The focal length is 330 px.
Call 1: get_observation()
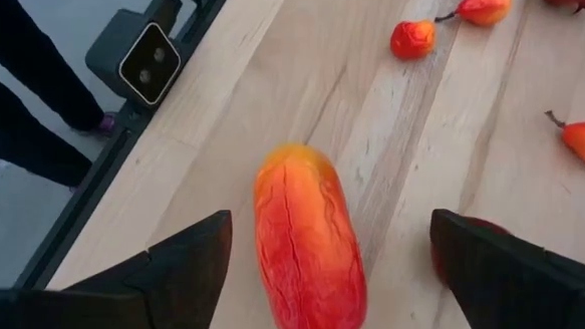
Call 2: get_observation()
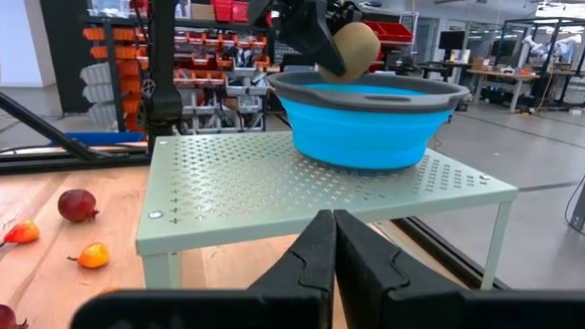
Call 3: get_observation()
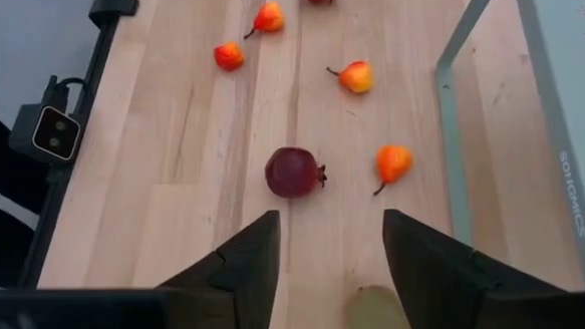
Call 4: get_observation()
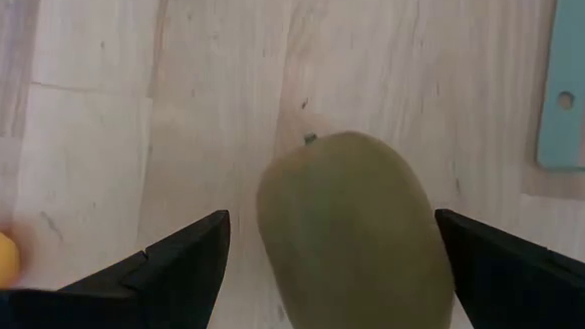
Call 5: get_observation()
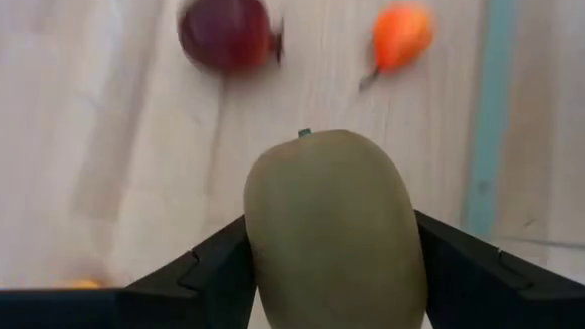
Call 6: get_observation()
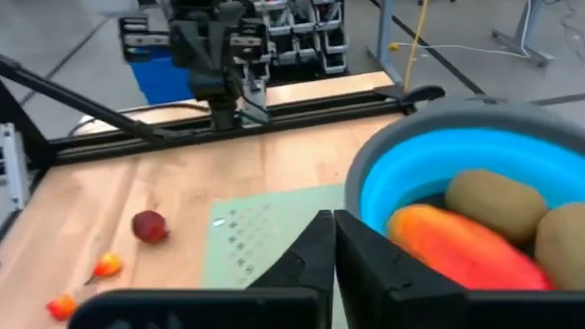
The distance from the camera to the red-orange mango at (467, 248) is 19 centimetres.
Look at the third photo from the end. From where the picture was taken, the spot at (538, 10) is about 12 centimetres away.
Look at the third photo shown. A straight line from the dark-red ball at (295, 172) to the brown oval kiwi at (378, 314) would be 12 centimetres long.
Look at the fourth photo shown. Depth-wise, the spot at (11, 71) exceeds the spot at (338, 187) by 4 centimetres.
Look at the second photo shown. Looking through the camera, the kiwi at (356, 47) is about 35 centimetres away.
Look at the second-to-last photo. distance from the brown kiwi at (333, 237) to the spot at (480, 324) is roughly 4 centimetres
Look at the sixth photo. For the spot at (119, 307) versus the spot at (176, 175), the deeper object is the spot at (176, 175).
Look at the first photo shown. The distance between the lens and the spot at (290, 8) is 27 centimetres.
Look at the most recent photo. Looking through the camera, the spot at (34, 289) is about 45 centimetres away.
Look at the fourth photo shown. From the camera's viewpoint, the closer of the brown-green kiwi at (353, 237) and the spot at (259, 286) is the brown-green kiwi at (353, 237).
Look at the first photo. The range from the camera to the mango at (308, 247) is 16 centimetres.
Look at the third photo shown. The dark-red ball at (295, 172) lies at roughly 27 centimetres from the camera.
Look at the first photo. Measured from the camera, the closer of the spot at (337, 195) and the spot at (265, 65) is the spot at (337, 195).
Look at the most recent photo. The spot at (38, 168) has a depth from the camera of 63 centimetres.
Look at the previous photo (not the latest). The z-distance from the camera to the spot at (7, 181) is 19 centimetres.
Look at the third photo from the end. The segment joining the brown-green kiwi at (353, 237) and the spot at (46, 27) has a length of 14 centimetres.
